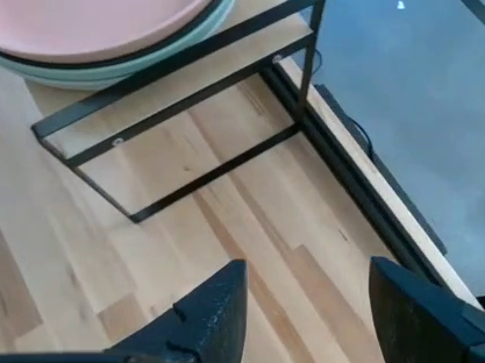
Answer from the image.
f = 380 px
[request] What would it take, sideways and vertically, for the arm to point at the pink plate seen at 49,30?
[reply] 14.4 cm to the left, 7.7 cm up.
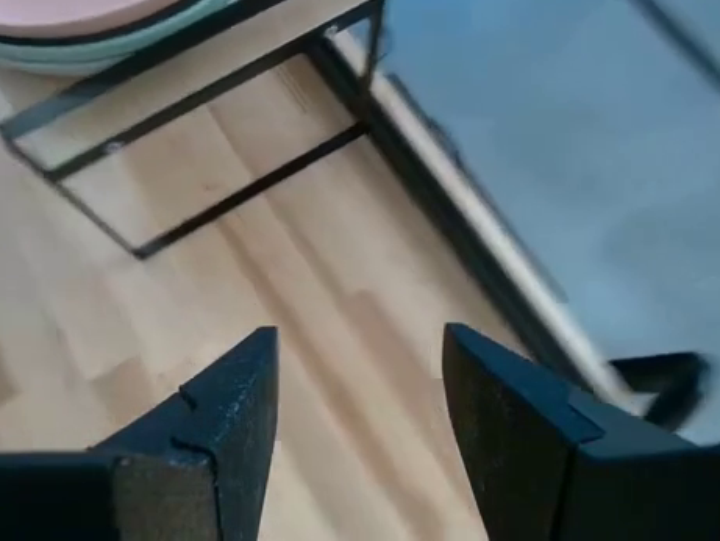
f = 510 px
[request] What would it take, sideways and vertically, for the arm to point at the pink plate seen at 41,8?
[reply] 12.5 cm to the left, 8.0 cm up.
